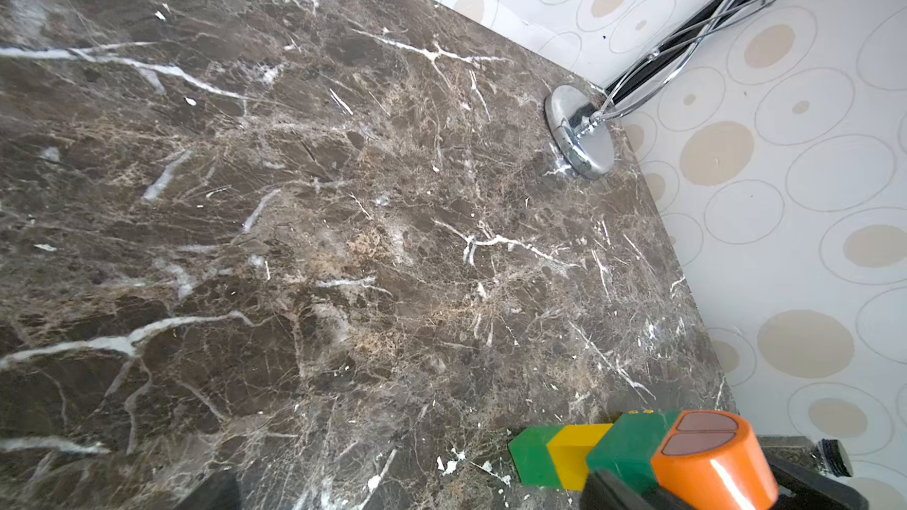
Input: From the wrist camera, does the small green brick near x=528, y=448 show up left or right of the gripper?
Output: Right
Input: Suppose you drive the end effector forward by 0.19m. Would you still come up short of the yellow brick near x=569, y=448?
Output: Nope
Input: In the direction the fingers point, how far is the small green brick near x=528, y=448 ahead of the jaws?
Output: About 0.129m
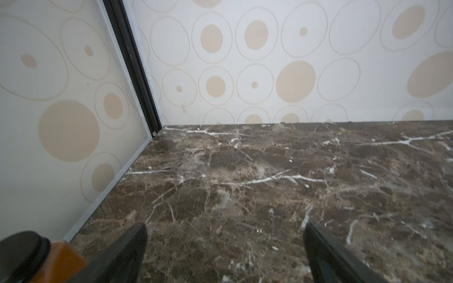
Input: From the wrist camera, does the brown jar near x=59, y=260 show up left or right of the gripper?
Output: Left
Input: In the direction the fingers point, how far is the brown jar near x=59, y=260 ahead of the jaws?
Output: About 0.016m
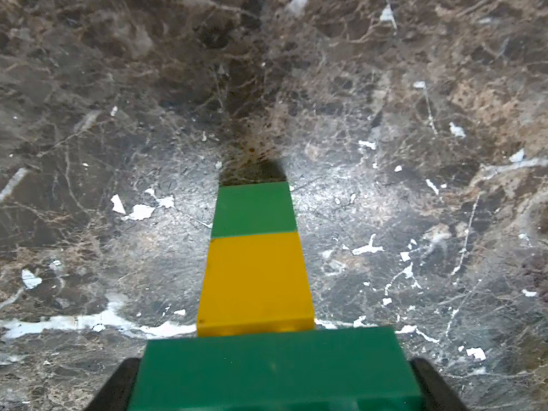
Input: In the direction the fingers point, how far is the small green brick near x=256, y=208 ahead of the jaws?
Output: About 0.062m
